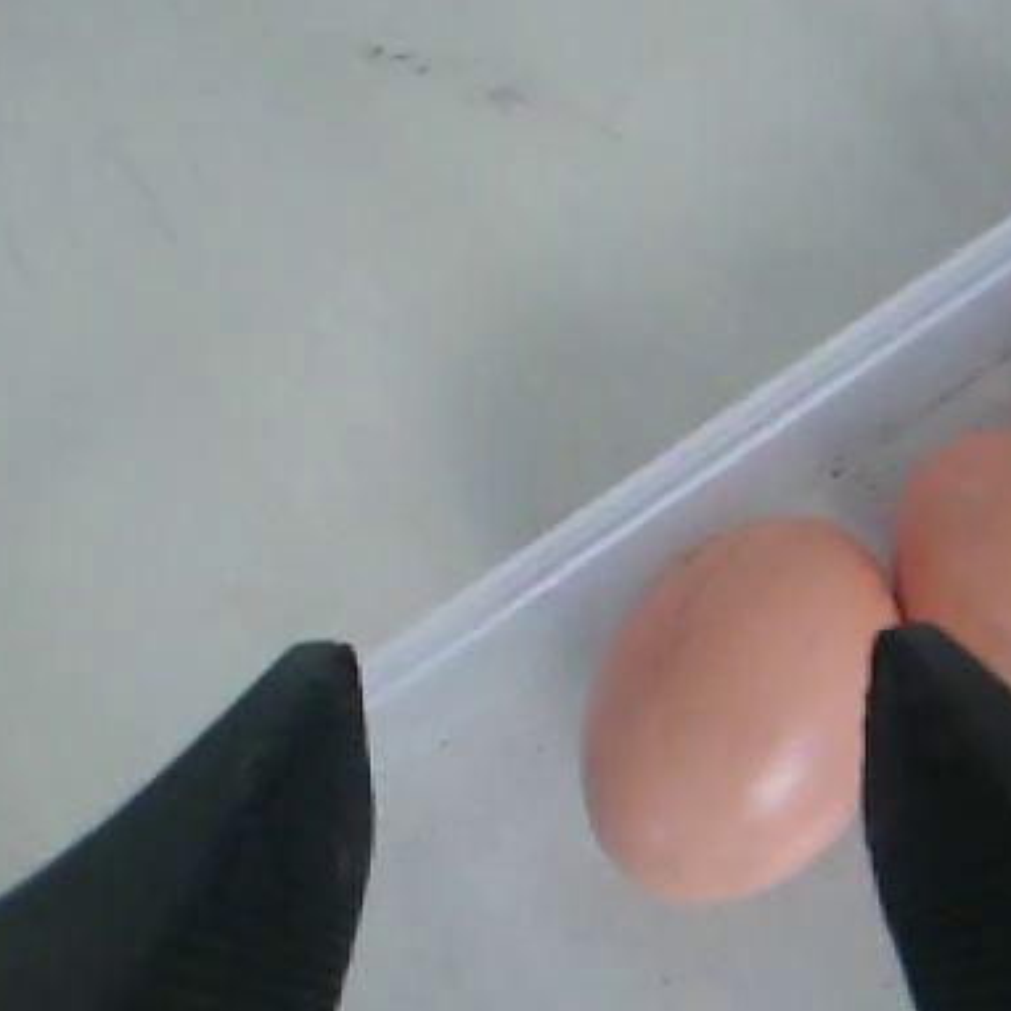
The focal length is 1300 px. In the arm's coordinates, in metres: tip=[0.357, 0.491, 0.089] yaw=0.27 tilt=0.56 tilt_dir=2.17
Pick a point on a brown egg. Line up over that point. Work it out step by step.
Brown egg: pixel (731, 710)
Going straight down, the gripper lands at: (687, 684)
Gap right in the picture: about 0.006 m
Gap up in the picture: about -0.004 m
Picture right, in the arm's axes = (cos(yaw), sin(yaw)) = (cos(0.27), sin(0.27)) = (0.964, 0.267)
Picture up, in the arm's axes = (-sin(yaw), cos(yaw)) = (-0.267, 0.964)
Move = gap right * picture right + gap up * picture up = 0.006 * (0.964, 0.267) + (-0.004) * (-0.267, 0.964) = (0.007, -0.002) m
Goal = tip + move = (0.357, 0.491) + (0.007, -0.002) = (0.364, 0.489) m
Distance to move = sqrt(0.007^2 + (-0.002)^2) = 0.007 m
Lined up to begin with (within 0.02 m)? 0.007 < 0.02, so yes
